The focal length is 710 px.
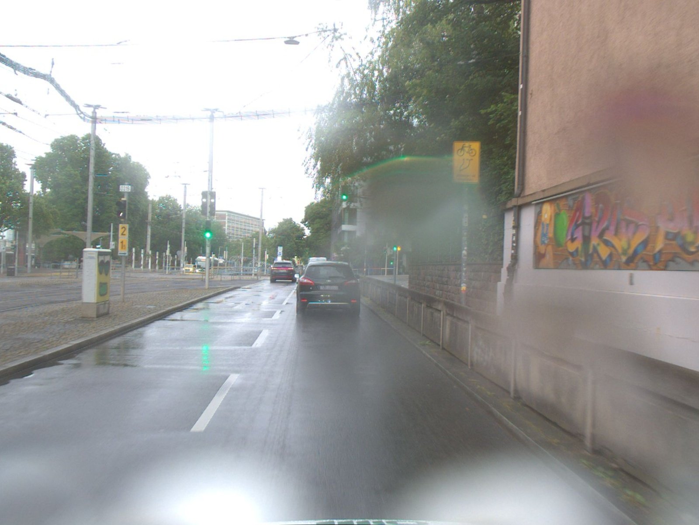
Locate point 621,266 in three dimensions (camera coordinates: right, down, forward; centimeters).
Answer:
(377, 6, 986)

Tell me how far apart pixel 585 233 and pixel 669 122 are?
8.92ft

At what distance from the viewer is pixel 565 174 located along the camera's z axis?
12348 mm

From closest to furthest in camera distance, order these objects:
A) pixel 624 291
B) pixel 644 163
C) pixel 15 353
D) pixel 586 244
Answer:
1. pixel 644 163
2. pixel 624 291
3. pixel 15 353
4. pixel 586 244

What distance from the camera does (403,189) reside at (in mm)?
30004

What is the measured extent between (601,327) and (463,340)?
199 cm

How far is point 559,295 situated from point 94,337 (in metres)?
8.41

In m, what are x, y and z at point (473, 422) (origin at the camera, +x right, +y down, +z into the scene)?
(1.22, 1.50, 7.00)

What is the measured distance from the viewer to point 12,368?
914 centimetres

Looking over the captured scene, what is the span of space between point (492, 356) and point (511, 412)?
172 centimetres

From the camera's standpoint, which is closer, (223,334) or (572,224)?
(572,224)

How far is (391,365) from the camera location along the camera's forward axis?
10.6 m

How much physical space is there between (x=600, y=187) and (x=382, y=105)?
56.0 ft

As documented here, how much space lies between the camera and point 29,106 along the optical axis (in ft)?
62.8

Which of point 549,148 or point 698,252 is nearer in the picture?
point 698,252

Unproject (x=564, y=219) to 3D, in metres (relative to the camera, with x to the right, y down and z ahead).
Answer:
(3.67, -0.70, 12.11)

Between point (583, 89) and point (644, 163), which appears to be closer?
point (644, 163)

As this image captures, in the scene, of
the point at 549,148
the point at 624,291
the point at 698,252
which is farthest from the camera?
the point at 549,148

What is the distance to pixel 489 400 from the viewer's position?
762 centimetres

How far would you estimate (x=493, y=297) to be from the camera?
16971 millimetres

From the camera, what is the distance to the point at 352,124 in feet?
107

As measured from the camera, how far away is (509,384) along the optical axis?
7953mm

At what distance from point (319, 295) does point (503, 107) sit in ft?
21.5
